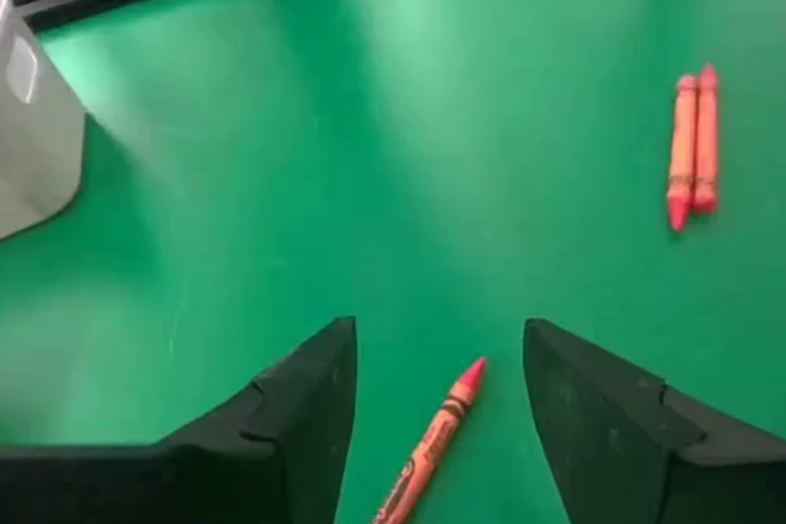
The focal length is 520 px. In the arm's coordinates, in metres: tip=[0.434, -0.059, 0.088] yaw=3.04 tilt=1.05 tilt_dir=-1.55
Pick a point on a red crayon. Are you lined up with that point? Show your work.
Red crayon: at (429, 446)
Going straight down, the gripper lands at: (480, 465)
Offset right in the picture ~ -0.017 m
Offset up in the picture ~ 0.006 m
Picture right, in the arm's axes = (cos(yaw), sin(yaw)) = (cos(3.04), sin(3.04)) = (-0.995, 0.101)
Picture up, in the arm's axes = (-sin(yaw), cos(yaw)) = (-0.101, -0.995)
Move = offset right * picture right + offset up * picture up = -0.017 * (-0.995, 0.101) + 0.006 * (-0.101, -0.995) = (0.016, -0.008) m
Goal = tip + move = (0.434, -0.059) + (0.016, -0.008) = (0.450, -0.067) m
Length of the move = sqrt(0.016**2 + (-0.008)**2) = 0.018 m
Lined up (within 0.02 m)? 0.018 < 0.02, so yes
